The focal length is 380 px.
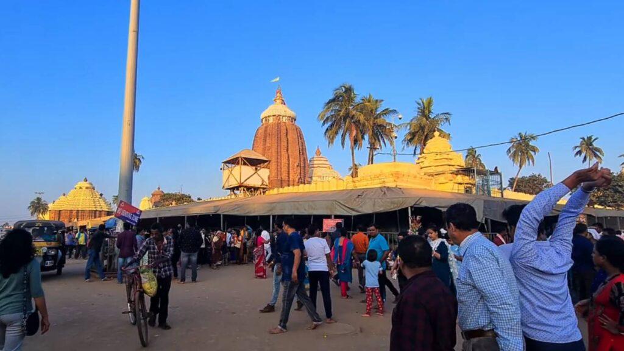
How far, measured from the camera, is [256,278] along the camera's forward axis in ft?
39.9

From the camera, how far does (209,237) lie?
640 inches

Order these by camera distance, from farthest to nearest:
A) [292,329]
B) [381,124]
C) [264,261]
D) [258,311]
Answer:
[381,124] > [264,261] > [258,311] > [292,329]

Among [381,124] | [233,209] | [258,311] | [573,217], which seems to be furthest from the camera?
[381,124]

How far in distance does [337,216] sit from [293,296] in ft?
43.8

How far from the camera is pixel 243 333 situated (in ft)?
19.5

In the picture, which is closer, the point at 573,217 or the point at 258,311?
the point at 573,217

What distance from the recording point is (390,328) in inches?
244

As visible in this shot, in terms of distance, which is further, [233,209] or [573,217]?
[233,209]

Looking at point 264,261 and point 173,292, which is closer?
point 173,292

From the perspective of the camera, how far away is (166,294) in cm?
635

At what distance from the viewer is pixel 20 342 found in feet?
11.3

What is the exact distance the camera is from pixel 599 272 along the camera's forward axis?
385 centimetres

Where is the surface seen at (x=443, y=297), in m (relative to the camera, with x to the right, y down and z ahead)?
(0.76, 0.71, 2.23)

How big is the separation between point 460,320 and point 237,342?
3.99 metres

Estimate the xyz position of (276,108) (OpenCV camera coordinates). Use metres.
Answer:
(-4.79, -9.20, 52.53)

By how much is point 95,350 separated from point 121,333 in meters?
0.80

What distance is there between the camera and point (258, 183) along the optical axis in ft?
97.8

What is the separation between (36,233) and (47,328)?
11541 mm

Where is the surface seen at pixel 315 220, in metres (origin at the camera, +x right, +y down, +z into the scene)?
(0.17, 2.35, 19.92)

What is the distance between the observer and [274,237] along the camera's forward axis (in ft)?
43.6

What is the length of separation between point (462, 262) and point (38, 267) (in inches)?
144

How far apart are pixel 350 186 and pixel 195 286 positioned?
1335cm
